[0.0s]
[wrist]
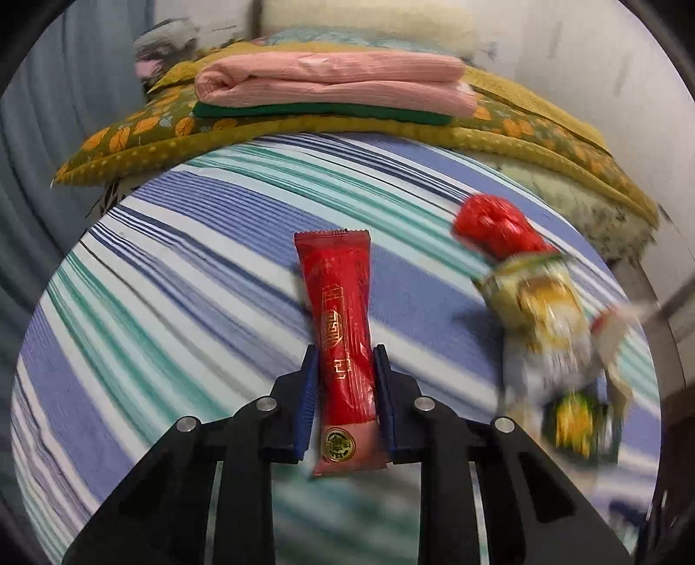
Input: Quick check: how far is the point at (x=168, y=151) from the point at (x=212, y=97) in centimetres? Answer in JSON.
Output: {"answer_cm": 8.4}
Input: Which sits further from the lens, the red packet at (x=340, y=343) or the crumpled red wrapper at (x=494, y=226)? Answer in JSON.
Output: {"answer": "crumpled red wrapper"}
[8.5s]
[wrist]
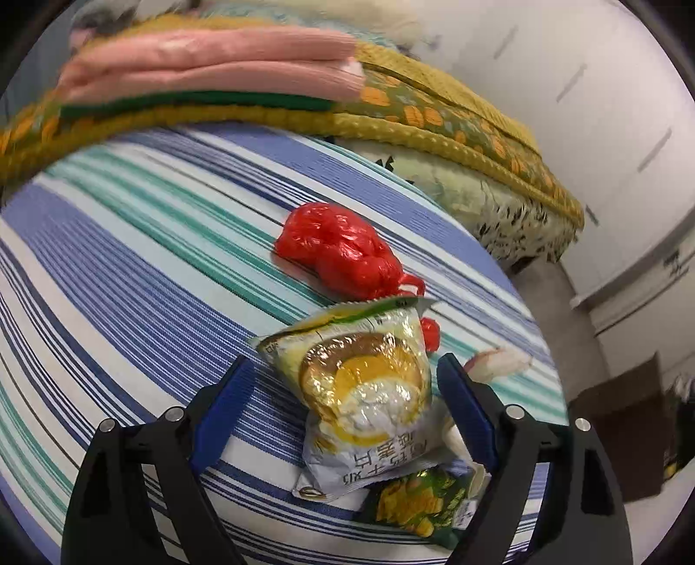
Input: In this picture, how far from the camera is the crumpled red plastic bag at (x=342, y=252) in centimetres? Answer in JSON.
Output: {"answer_cm": 14.7}
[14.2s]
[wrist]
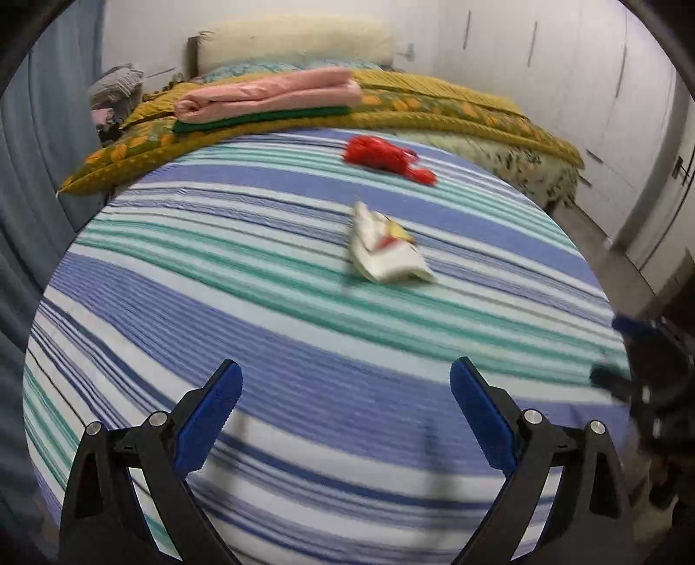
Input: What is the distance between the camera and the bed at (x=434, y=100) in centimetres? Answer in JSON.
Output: {"answer_cm": 51.0}
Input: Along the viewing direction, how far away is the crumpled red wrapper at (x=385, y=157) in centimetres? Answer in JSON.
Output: {"answer_cm": 30.0}
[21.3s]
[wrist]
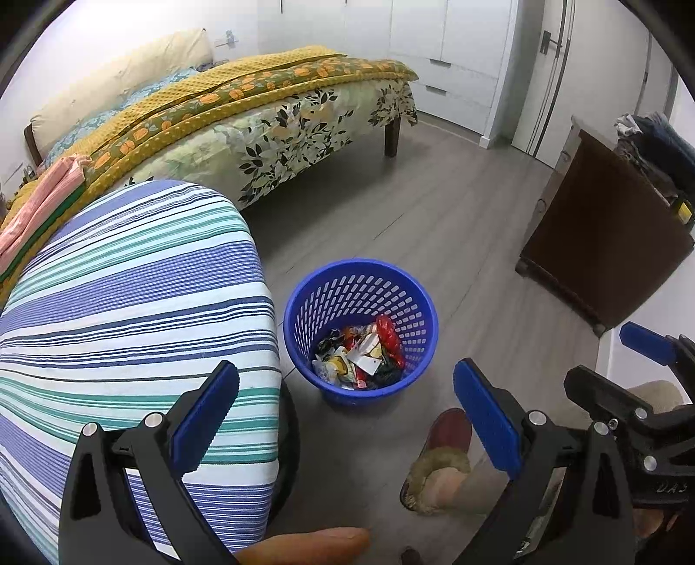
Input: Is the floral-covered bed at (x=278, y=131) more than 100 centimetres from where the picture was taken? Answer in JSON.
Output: {"answer": false}
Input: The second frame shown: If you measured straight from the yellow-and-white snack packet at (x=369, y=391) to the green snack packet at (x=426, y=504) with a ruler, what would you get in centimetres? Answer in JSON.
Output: {"answer_cm": 7.7}
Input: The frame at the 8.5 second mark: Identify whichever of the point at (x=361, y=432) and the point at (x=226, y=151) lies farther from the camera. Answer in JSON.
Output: {"answer": "point at (x=226, y=151)"}
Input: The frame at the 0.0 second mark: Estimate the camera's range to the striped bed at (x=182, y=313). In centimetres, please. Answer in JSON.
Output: {"answer_cm": 14.0}
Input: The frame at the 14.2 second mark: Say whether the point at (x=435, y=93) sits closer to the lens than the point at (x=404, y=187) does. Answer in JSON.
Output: {"answer": false}
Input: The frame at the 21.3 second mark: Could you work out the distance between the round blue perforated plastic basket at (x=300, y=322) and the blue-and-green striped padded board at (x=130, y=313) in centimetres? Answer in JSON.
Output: {"answer_cm": 32.6}
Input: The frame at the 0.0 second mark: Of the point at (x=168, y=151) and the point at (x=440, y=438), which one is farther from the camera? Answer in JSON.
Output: {"answer": "point at (x=168, y=151)"}
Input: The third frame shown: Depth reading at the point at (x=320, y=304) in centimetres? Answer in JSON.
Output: {"answer_cm": 17.6}
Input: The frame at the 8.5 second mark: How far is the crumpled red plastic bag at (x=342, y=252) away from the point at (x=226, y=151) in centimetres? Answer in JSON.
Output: {"answer_cm": 15.7}
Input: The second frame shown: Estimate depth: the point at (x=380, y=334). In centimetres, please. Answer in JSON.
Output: {"answer_cm": 11.5}
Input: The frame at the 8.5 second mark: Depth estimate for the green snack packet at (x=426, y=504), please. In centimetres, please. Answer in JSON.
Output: {"answer_cm": 10.0}
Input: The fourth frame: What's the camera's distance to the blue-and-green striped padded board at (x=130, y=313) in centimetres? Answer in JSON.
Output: {"answer_cm": 18.7}
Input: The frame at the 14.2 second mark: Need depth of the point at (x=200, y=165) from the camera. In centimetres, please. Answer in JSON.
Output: {"answer_cm": 31.4}
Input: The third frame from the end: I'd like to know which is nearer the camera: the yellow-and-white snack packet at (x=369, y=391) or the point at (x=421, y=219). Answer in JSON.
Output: {"answer": "yellow-and-white snack packet at (x=369, y=391)"}
